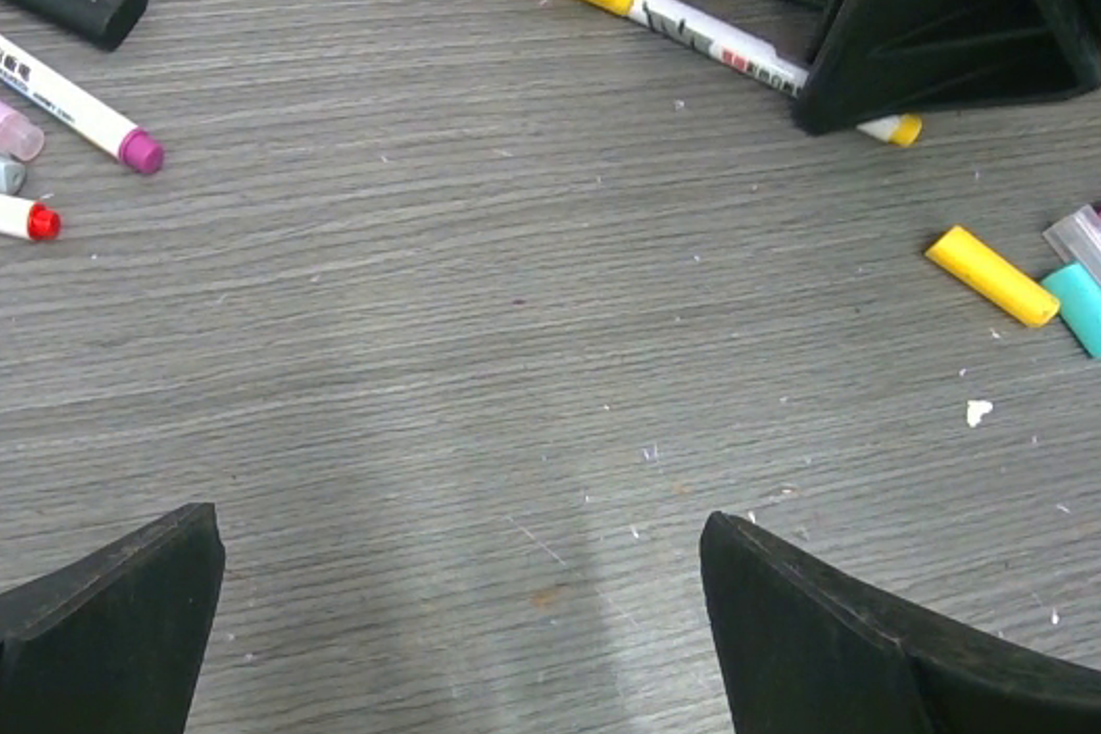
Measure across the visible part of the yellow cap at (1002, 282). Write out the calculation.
Real size ≈ 4.1 cm
Edges: (941, 239), (1052, 317)
Size in the image = √((1052 − 941)² + (317 − 239)²) = 136 px
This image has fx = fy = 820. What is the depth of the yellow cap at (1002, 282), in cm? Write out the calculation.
Distance = focal length × real size ÷ size in the image = 820 × 4.1 ÷ 136 = 24.7 cm
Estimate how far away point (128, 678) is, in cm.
10.8
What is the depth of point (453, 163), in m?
0.239
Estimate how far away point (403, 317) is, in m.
0.226
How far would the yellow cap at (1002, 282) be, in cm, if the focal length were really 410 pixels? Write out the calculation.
Distance = focal length × real size ÷ size in the image = 410 × 4.1 ÷ 136 = 12.4 cm
